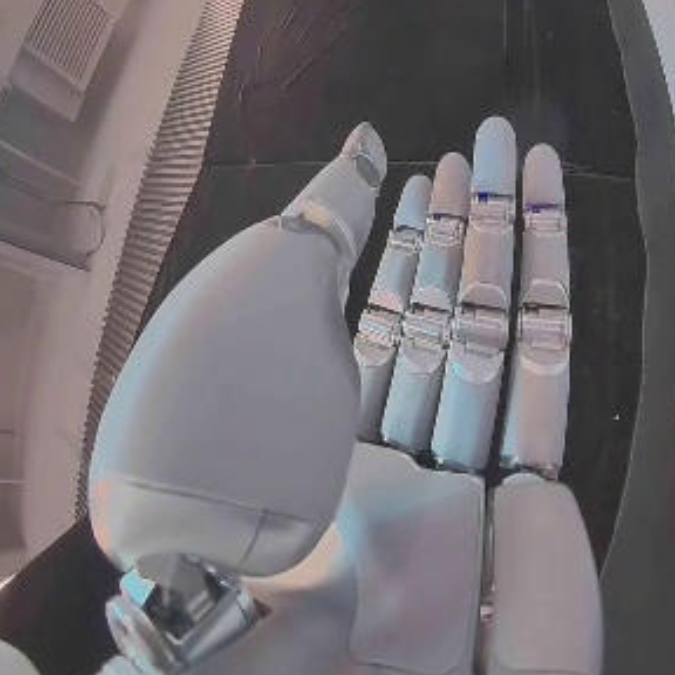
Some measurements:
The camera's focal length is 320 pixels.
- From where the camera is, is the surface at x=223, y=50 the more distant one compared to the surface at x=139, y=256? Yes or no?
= no
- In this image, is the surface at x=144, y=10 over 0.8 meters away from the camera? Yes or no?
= yes
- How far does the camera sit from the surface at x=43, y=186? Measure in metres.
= 1.36
